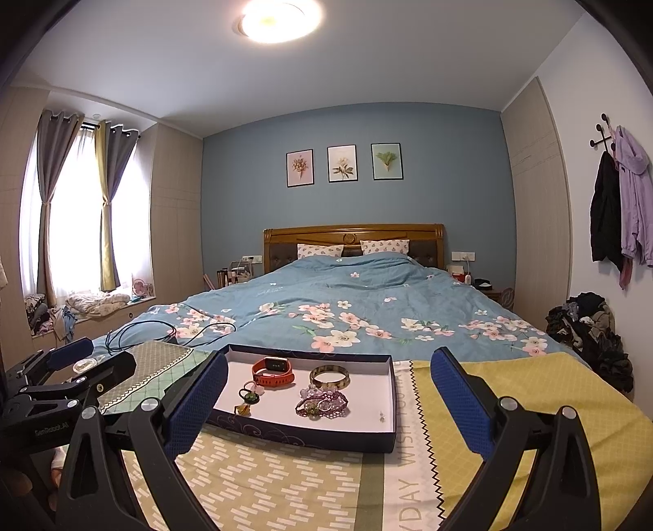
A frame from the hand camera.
Estimate the camera's range to the point at (405, 153).
Answer:
Roughly 218 centimeters.
Check: the point at (156, 238) nearer than 100 centimeters to camera?
Answer:
No.
distance camera the point at (324, 339)
Answer:
Roughly 67 centimeters.
Give the depth of the point at (436, 272) relative to the camera.
Answer:
Roughly 189 centimeters.
What is the distance between the camera and the point at (489, 409)?
Answer:
Roughly 6 centimeters.
Find the distance between the point at (489, 409) and the point at (312, 156).
Answer:
Roughly 270 centimeters.
